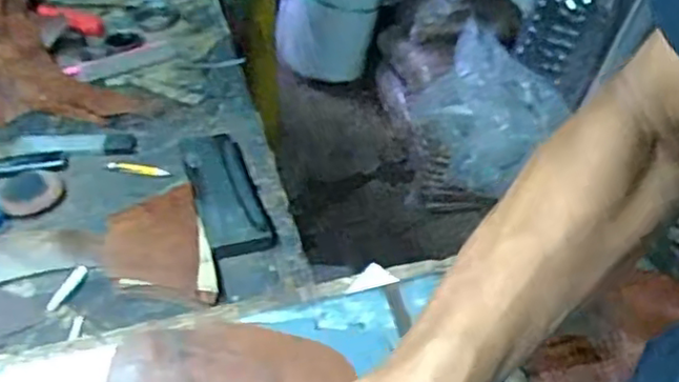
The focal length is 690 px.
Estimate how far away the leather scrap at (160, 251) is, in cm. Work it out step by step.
Opposite edges: (186, 182), (185, 298)
Real span ≈ 9.4 cm
Span in pixels = √((186 - 185)² + (298 - 182)²) = 116 px
Depth = focal length · real span / span in pixels = 690 · 9.4 / 116 = 55.9 cm
